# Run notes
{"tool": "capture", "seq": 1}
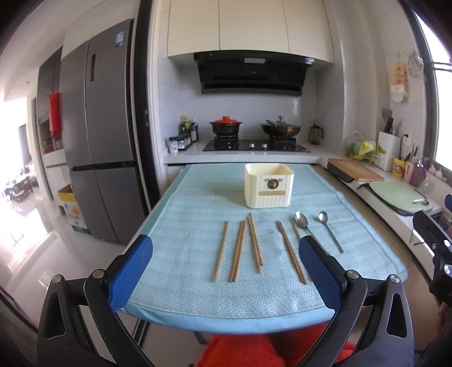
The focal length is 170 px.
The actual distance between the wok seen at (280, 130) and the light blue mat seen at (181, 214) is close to 0.924 m.
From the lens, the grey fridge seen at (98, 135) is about 0.973 m away.
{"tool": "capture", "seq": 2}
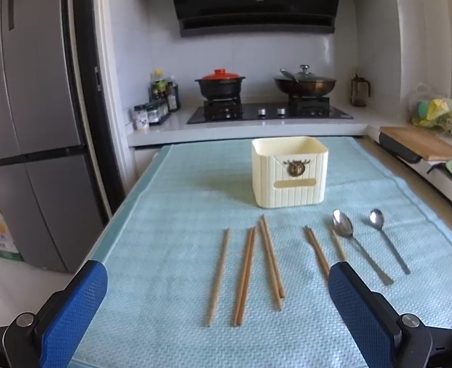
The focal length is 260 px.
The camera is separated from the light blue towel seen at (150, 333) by 0.313 m.
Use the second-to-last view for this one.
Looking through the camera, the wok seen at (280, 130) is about 1.144 m away.
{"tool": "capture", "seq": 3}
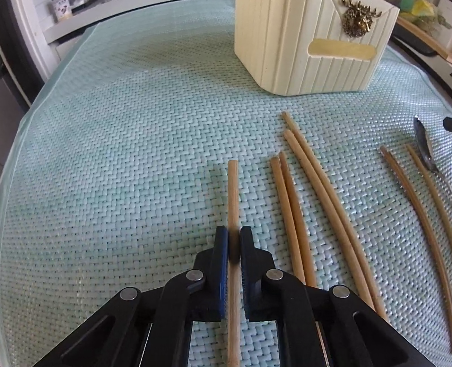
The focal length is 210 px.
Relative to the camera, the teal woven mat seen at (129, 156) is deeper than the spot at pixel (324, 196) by 0.025 m.
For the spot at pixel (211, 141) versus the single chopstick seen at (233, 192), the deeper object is the spot at pixel (211, 141).
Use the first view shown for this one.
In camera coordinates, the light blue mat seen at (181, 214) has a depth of 0.582 m.
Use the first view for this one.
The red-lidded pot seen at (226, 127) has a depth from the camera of 1.217 m.
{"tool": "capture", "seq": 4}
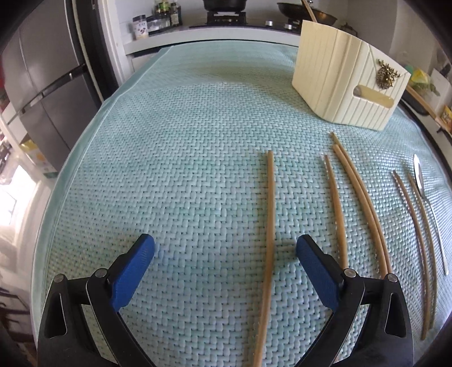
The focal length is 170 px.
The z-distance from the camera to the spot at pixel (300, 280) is 0.098 m.
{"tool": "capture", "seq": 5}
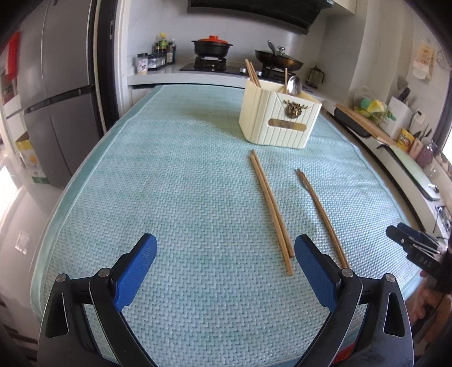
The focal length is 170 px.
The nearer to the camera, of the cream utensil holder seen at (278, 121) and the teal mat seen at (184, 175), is the teal mat.
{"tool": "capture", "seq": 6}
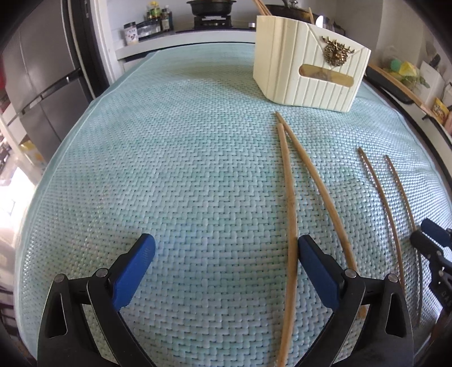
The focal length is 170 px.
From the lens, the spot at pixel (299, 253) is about 0.104 m away.
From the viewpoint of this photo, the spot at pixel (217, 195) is 0.135 m away.
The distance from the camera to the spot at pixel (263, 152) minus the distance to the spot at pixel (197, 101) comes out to -0.059 m.
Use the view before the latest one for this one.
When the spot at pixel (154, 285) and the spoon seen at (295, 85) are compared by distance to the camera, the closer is the spot at pixel (154, 285).
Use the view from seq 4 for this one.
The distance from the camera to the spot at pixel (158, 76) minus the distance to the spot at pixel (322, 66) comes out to 0.127 m.
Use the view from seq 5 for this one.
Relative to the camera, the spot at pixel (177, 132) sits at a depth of 0.372 m.
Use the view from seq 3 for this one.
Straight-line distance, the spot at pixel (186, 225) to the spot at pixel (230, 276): 0.043 m.
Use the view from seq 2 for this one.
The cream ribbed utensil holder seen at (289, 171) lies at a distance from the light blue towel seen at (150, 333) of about 0.407 m.
